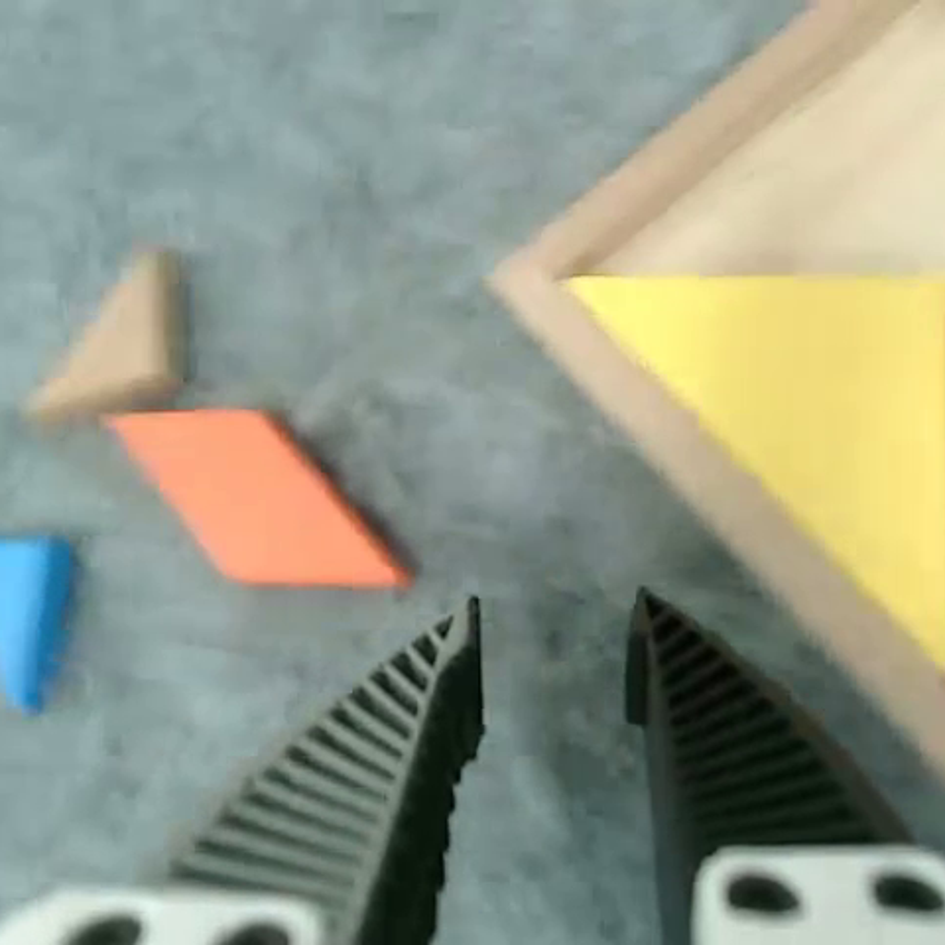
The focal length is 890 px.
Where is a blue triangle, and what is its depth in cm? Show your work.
Location: (6, 585)
Opposite edges: (7, 540), (7, 697)
Size in the image = 697 - 540 = 157 px
Actual size ≈ 2.9 cm
Depth = focal length × actual size / size in the image = 890 × 2.9 / 157 = 16.4 cm
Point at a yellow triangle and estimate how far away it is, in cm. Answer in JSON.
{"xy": [819, 378], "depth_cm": 13.7}
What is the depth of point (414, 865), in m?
0.09
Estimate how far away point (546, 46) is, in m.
0.17
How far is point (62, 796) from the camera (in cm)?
15.8
